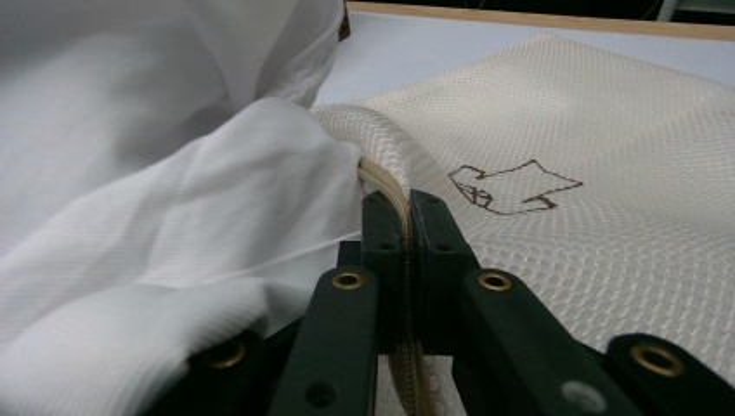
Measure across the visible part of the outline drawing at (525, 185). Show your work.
Real size ≈ 6.8 cm
Edges: (463, 192), (579, 180)
Size in pixels = sqrt((579 - 463)^2 + (192 - 180)^2) = 117 px
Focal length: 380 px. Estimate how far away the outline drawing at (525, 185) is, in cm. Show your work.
Distance = focal length * real size / size in pixels = 380 * 6.8 / 117 = 22.1 cm
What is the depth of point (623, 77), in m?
0.265
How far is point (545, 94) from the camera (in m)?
0.273
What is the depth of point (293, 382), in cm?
4.9
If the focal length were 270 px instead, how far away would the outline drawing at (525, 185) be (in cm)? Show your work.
Distance = focal length * real size / size in pixels = 270 * 6.8 / 117 = 15.7 cm
